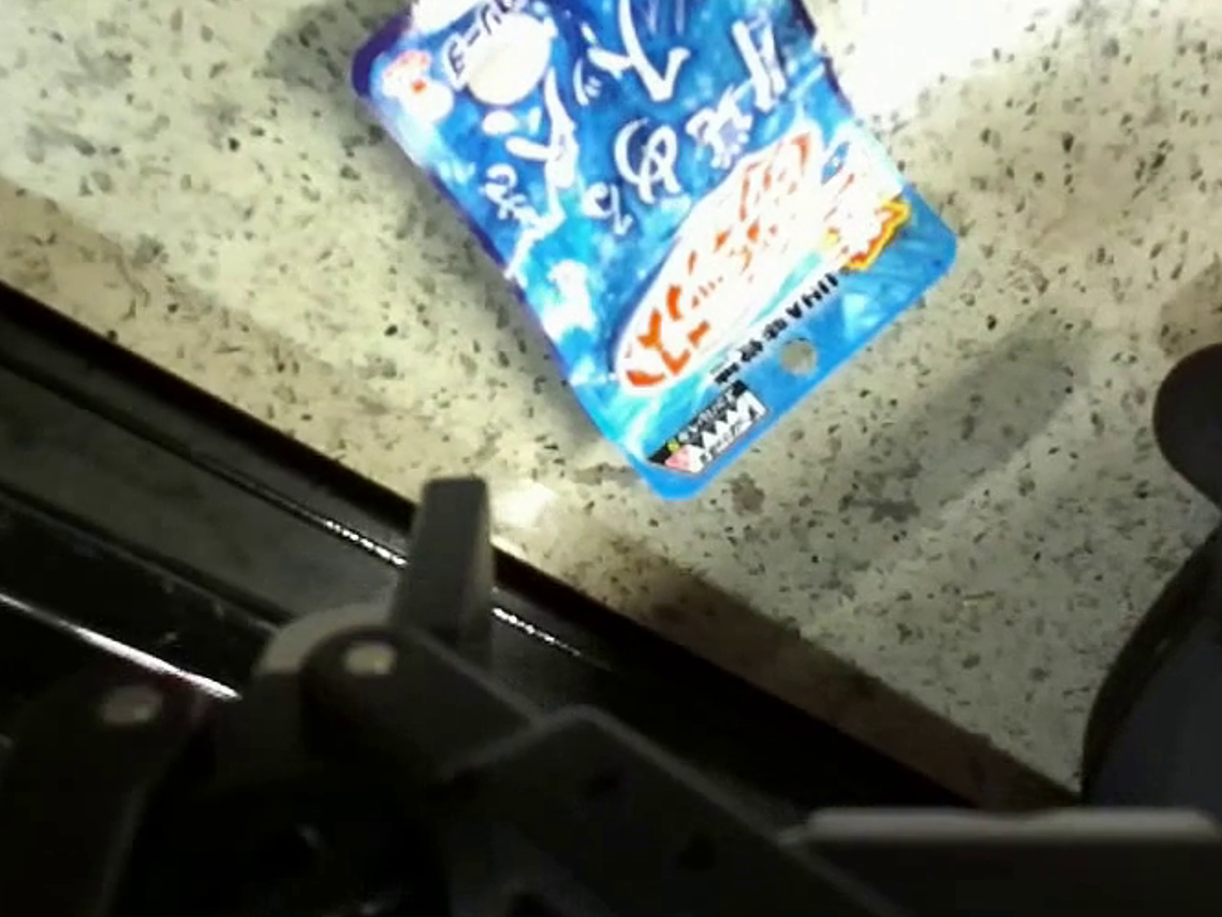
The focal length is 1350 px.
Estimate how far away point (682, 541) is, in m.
0.33
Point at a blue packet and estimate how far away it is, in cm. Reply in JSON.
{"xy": [598, 79], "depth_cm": 24.9}
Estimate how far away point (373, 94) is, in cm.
24.0
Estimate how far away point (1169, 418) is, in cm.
28.8
